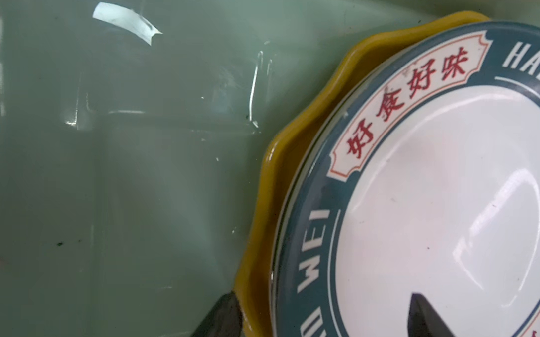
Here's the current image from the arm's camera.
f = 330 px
Report the depth value at pixel (323, 187).
a) 7 cm
b) 11 cm
b

Report the depth value at pixel (60, 30).
a) 6 cm
b) 12 cm
b

Report the depth value at pixel (165, 13).
a) 6 cm
b) 12 cm
b

Report the depth value at pixel (113, 113).
a) 24 cm
b) 13 cm
b

